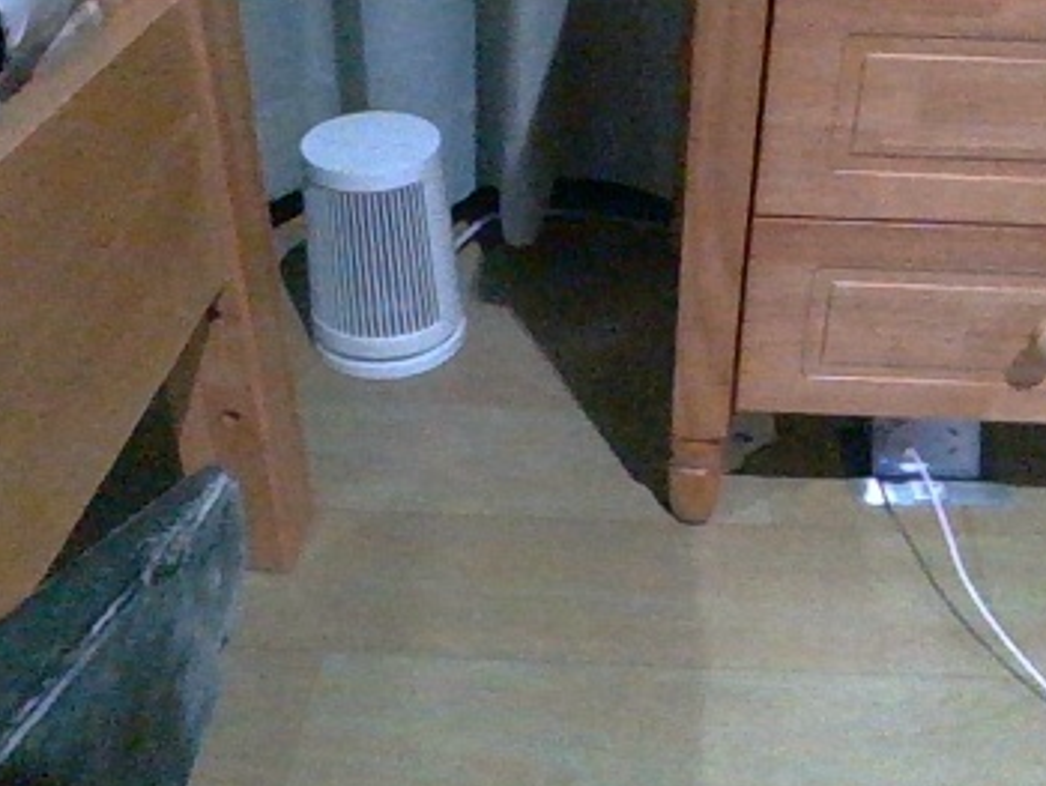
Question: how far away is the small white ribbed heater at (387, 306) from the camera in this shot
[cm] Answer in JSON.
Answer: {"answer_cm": 95.2}

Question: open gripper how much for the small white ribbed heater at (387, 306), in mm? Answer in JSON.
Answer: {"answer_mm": 109}

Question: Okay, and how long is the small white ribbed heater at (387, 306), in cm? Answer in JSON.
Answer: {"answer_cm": 21.4}

